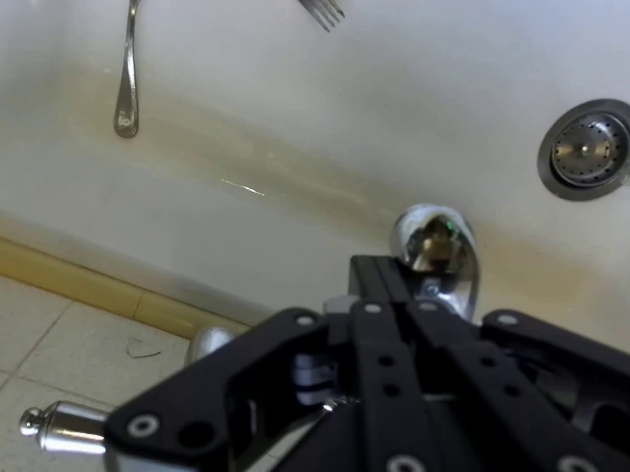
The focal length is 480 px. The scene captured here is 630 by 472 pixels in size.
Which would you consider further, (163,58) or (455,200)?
(455,200)

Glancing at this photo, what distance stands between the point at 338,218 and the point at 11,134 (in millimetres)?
341

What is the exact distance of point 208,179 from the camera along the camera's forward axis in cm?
53.0

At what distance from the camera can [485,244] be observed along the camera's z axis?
0.579 m

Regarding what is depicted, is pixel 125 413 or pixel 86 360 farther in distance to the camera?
pixel 86 360

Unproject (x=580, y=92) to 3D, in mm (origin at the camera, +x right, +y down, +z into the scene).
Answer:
(268, -145, 509)

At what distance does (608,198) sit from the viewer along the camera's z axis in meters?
0.557

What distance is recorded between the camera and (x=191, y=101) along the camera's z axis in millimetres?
499

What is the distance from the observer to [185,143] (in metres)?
0.517

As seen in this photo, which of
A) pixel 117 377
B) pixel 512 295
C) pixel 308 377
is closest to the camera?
pixel 308 377

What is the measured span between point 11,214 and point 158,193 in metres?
0.140

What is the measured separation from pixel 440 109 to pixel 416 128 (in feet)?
0.097

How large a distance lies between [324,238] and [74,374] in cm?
29.7

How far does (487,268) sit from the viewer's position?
0.590m

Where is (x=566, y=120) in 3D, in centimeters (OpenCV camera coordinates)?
(26.0, -12.0, 52.2)

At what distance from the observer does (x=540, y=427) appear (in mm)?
79

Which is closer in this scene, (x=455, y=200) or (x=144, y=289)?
(x=144, y=289)

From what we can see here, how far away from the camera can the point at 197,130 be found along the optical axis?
1.678 feet

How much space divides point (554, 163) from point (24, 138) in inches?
21.32

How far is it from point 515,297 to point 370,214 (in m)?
0.206

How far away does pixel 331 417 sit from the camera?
3.59 inches

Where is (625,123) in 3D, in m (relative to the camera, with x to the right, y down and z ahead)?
(0.321, -0.117, 0.525)

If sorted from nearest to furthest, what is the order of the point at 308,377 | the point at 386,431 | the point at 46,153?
the point at 386,431 → the point at 308,377 → the point at 46,153
